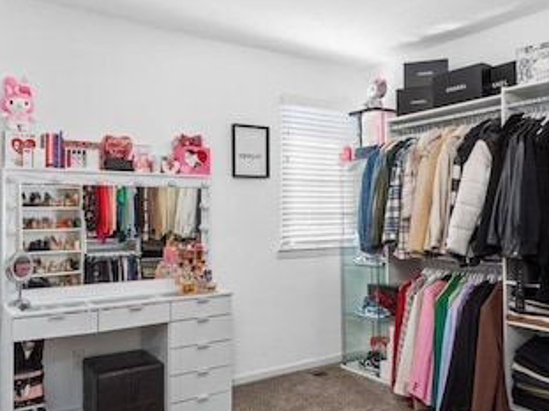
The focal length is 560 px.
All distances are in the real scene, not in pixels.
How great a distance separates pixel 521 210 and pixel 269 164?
1.88 m

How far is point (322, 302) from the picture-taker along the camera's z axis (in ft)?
14.5

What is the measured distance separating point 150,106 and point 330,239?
70.9 inches

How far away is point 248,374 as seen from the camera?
4007 millimetres

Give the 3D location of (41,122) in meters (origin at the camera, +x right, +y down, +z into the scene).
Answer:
(-1.35, -0.48, 3.24)

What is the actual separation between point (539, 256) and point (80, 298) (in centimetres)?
254

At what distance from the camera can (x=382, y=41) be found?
13.1ft

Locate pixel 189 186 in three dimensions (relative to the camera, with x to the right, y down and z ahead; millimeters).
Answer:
(-561, -128, 3704)

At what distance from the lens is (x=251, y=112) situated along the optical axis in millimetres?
4073

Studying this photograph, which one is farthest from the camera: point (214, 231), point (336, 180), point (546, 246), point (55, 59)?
point (336, 180)

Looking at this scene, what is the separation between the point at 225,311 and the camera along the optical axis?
339cm

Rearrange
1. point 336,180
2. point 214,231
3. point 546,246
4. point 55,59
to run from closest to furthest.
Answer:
point 546,246, point 55,59, point 214,231, point 336,180

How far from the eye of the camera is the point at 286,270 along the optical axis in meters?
4.24

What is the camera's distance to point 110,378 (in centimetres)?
303

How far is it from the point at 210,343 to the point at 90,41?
197 cm

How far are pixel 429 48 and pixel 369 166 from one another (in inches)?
41.4

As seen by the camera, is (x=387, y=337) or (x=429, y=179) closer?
(x=429, y=179)

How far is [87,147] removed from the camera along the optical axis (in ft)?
11.0

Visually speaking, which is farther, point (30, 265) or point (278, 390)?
point (278, 390)

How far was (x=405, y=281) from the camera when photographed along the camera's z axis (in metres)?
4.18

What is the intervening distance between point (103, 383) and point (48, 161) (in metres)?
1.28

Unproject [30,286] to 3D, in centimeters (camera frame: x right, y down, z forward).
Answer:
(-137, 46, 315)

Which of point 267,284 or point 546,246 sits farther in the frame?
point 267,284
